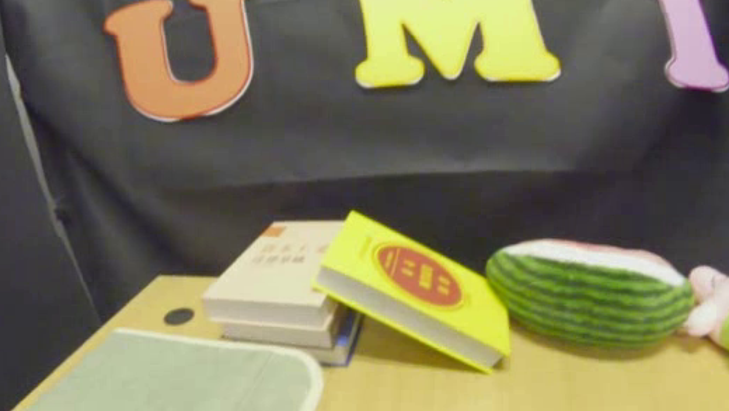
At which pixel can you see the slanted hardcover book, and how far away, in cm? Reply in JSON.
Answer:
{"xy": [417, 288], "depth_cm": 56.7}

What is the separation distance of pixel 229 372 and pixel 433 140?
586 millimetres

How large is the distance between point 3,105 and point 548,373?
1.150m

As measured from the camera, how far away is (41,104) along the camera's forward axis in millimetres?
785

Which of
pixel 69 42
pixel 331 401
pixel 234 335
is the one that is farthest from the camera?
pixel 69 42

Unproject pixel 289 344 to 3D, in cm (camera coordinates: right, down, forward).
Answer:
(-9.4, 20.5, 55.2)

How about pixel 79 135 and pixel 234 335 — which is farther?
pixel 79 135

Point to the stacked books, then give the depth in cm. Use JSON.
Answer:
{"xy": [276, 292], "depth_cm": 56.0}

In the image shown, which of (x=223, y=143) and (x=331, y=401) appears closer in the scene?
(x=331, y=401)

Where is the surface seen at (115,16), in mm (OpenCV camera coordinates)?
(-472, -476, 750)

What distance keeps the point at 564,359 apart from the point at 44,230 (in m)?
1.066

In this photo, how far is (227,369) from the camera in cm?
32.0

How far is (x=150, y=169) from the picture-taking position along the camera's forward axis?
2.769 feet

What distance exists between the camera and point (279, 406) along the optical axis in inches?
11.14

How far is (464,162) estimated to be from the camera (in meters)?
0.782

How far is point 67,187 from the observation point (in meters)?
0.894

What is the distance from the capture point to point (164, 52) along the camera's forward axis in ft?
2.543

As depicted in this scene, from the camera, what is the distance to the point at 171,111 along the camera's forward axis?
31.89 inches

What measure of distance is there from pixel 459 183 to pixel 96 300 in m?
0.920

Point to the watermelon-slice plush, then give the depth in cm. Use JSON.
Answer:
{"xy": [589, 293], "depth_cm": 52.0}
